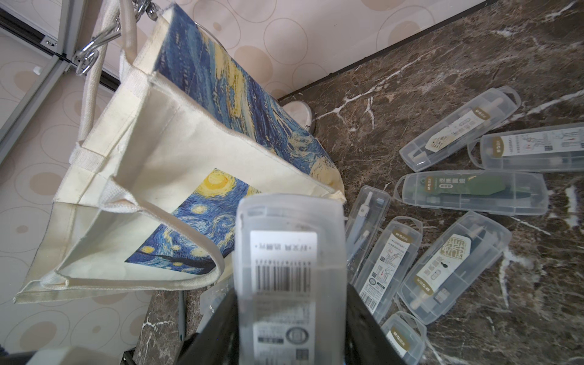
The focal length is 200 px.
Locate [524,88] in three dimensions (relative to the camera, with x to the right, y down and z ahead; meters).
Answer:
(0.287, -0.106, 0.251)

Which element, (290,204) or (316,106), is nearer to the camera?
(290,204)

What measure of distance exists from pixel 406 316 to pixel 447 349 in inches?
1.69

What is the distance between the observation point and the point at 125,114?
0.902 feet

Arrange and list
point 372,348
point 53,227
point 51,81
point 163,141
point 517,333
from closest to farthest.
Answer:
point 372,348
point 163,141
point 517,333
point 53,227
point 51,81

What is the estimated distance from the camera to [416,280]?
0.239 meters

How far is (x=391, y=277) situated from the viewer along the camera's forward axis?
0.254 metres

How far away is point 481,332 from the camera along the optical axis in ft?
0.677

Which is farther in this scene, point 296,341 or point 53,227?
point 53,227

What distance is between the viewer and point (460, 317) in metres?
0.220

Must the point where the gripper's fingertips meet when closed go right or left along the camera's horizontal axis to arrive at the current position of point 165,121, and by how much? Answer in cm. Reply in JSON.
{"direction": "left", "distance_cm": 9.4}

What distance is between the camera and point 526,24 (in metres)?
0.272

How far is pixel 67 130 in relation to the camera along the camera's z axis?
1.906 feet

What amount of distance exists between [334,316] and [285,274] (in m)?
0.024

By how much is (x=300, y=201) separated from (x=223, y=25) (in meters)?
0.527

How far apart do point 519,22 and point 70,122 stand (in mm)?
995

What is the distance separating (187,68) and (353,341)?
18.3 cm

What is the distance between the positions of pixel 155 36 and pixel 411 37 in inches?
16.78

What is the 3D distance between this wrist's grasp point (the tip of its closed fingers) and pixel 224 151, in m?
0.147

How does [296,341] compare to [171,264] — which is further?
[171,264]

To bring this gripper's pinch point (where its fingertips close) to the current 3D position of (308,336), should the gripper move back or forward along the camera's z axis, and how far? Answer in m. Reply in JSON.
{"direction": "back", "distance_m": 0.020}

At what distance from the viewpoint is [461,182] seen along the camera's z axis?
24.3 centimetres

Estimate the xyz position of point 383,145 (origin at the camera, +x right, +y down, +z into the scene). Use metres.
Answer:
(0.153, -0.055, 0.339)

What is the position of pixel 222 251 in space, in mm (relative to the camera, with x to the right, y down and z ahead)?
(-114, 109, 342)

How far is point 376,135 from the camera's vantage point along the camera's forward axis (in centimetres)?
35.4

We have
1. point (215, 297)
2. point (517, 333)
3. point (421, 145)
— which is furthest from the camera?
point (215, 297)

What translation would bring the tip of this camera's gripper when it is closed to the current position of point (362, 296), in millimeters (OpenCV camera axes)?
(93, 89, 171)
